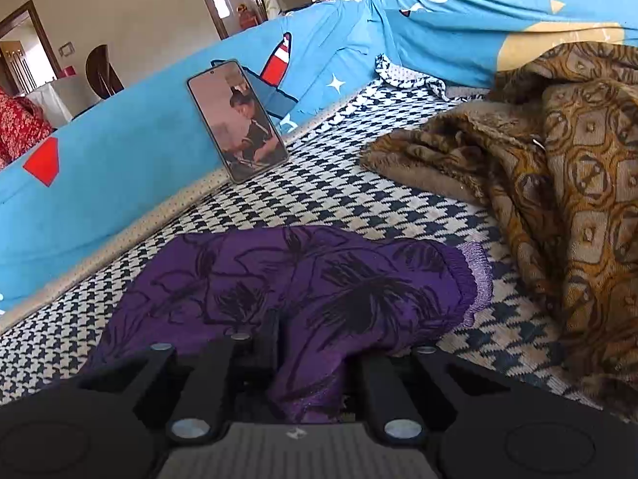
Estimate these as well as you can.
Question: Rotating the image by a half turn, which half holds the garment at 8,126, left or right?
Answer: right

Question: When adding a border on one side to centre the garment at 8,126, which side gets the border, left or right?
Answer: left

